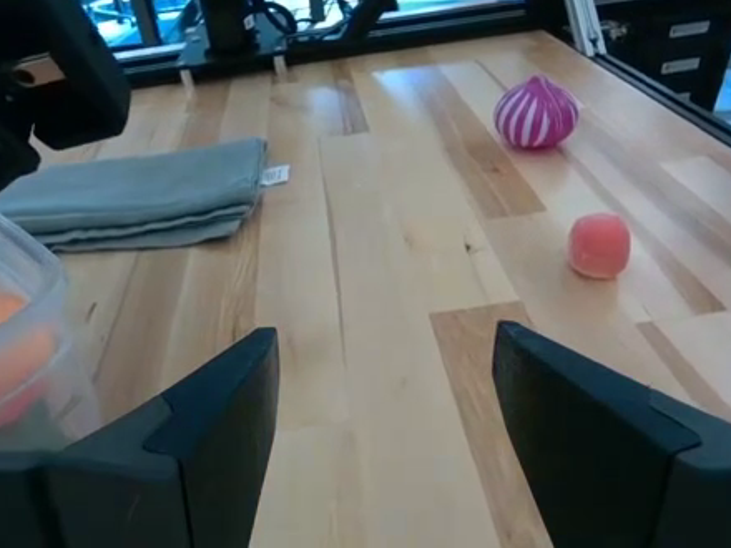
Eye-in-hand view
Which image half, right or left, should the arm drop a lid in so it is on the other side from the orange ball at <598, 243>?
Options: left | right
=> left
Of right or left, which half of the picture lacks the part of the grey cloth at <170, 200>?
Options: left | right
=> right
